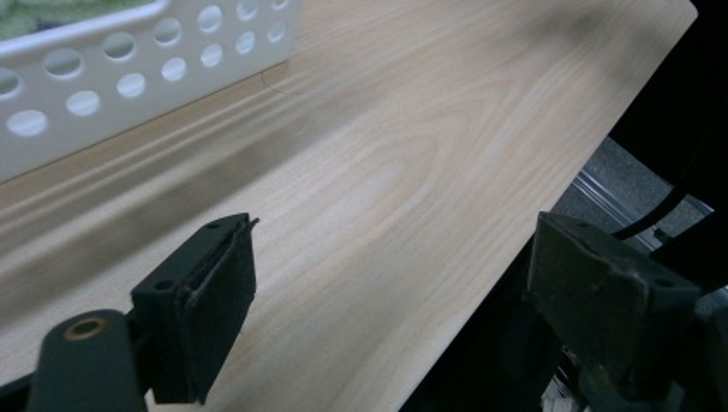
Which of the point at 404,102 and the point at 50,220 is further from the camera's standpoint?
the point at 404,102

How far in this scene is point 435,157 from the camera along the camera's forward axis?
17.3 cm

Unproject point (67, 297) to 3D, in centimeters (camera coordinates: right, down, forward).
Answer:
(-8.5, 2.6, 10.6)

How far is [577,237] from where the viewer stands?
77mm

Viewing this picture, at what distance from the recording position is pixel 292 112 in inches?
6.39

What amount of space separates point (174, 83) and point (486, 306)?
148 millimetres

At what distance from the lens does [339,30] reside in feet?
0.652

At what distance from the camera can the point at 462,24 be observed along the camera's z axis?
0.773 ft

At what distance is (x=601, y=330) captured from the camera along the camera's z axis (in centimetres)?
7.2

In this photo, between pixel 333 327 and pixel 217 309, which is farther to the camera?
pixel 333 327

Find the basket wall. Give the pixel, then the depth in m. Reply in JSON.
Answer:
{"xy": [127, 78], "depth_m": 0.117}

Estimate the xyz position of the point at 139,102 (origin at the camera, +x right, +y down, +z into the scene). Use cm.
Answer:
(-7.8, -3.6, 12.8)

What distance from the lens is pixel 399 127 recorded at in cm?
17.5

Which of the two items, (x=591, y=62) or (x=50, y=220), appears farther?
(x=591, y=62)

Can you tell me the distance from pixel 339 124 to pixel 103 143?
9.0 cm

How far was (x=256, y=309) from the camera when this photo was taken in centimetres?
11.9

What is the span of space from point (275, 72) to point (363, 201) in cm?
7.4

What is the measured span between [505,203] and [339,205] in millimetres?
79
